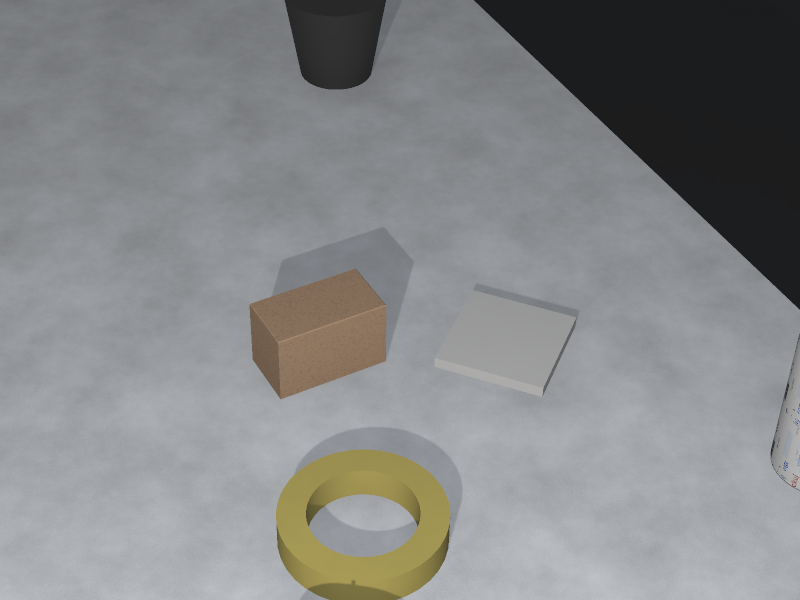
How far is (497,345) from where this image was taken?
1192mm

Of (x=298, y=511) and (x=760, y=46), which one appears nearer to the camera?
(x=298, y=511)

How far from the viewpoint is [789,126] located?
2681 mm

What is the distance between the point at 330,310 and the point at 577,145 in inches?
14.42

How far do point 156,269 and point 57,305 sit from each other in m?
0.085

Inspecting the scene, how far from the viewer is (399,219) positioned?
1322mm

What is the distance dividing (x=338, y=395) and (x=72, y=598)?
25.2cm

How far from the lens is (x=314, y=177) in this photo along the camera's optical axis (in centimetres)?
136.5

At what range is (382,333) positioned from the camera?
3.832 ft

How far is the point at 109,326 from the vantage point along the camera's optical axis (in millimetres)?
1214

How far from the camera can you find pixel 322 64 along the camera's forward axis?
144.9 cm

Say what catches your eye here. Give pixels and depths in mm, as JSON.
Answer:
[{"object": "tile", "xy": [506, 343], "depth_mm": 1194}]

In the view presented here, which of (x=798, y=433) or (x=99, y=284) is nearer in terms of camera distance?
(x=798, y=433)

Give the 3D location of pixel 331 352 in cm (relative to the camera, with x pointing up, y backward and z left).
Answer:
(-3.8, -115.3, 5.0)

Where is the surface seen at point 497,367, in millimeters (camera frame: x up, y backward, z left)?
(-50, -1173, -73)

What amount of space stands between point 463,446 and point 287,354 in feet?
0.467

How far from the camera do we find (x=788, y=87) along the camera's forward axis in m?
2.773

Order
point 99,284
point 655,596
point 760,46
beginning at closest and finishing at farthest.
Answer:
point 655,596, point 99,284, point 760,46
